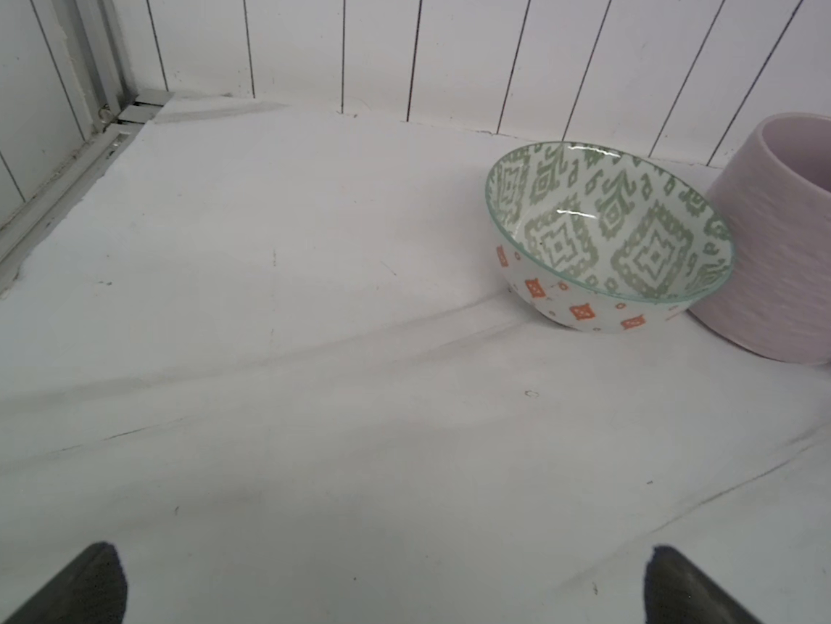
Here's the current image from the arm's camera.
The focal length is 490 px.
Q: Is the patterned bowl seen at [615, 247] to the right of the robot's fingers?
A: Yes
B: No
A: A
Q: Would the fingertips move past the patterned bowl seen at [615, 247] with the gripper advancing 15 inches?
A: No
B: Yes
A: B
